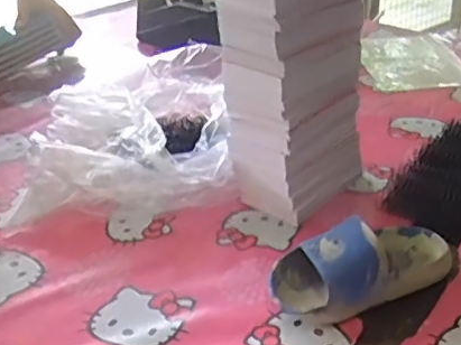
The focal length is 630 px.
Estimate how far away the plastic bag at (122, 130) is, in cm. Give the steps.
Endpoints: (2, 213), (231, 185)
Real size ≈ 28.6 cm
Size in pixels = √((231 - 2)² + (213 - 185)²) = 231 px
Distance = focal length · real size / size in pixels = 630 · 28.6 / 231 = 78.0 cm
